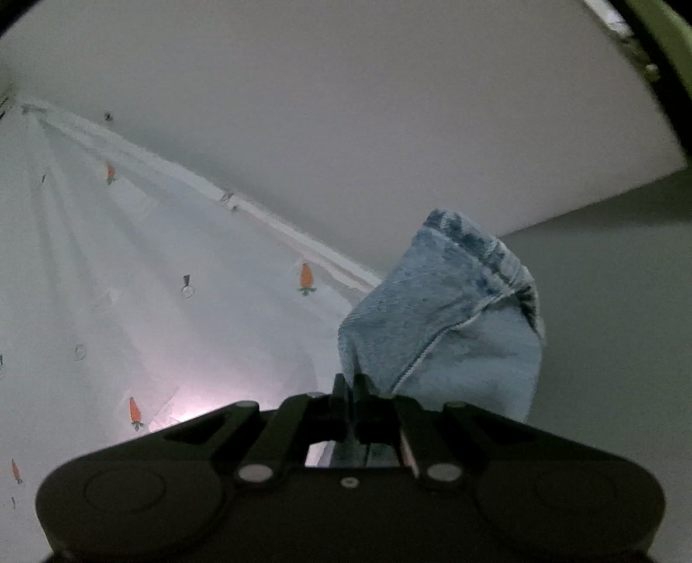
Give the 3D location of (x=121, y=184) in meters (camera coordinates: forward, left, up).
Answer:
(0.588, 0.556, 0.283)

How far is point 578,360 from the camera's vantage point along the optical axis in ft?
0.754

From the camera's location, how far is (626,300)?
204mm

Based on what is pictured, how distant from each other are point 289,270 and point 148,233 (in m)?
0.337

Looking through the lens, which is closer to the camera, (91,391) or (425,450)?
(425,450)

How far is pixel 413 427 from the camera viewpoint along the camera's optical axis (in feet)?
0.249

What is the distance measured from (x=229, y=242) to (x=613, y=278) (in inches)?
26.80

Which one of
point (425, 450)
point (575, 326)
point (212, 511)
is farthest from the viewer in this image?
point (575, 326)

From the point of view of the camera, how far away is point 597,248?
0.256 meters

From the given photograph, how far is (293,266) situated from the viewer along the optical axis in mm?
702

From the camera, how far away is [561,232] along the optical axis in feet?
1.029

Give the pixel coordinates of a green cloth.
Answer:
(666, 48)

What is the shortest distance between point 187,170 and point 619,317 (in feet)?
2.656

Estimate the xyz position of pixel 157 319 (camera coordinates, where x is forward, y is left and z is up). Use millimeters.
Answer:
(570, 399, -36)

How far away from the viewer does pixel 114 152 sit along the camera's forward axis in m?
0.589

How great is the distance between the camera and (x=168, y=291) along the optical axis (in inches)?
23.22

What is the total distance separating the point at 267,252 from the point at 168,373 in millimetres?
338

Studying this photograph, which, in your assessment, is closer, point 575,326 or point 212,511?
point 212,511
